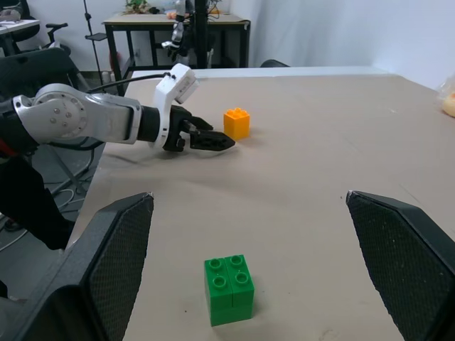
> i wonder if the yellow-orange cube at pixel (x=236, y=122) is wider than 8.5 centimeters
No
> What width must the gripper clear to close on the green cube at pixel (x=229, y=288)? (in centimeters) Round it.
3 centimeters
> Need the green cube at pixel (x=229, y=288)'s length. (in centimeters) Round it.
5 centimeters
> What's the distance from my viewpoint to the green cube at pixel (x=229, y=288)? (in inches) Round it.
7 inches
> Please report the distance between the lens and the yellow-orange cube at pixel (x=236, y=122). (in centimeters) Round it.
44 centimeters
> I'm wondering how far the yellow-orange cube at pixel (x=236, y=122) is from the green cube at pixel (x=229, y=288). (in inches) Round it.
12 inches
